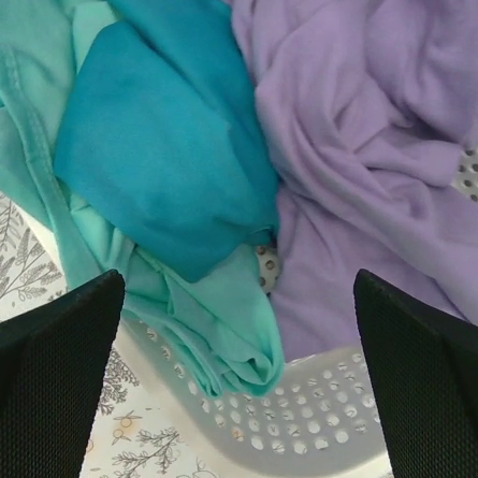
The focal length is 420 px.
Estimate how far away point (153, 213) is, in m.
0.185
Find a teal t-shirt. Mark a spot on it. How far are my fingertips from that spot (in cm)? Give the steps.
Where the fingertips would meet: pixel (237, 279), depth ≈ 14.9 cm
Teal t-shirt: pixel (156, 156), depth ≈ 18.2 cm
Forward = object depth − fingertip depth = 18.2 − 14.9 = 3.3 cm
Right of the fingertips ≈ -3.5 cm
Down from the fingertips ≈ -4.9 cm
Straight-line distance = √(forward² + right² + down²) = √(3.3² + (-3.5)² + (-4.9)²) = 6.9 cm
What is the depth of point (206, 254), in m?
0.202
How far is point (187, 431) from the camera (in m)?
0.191
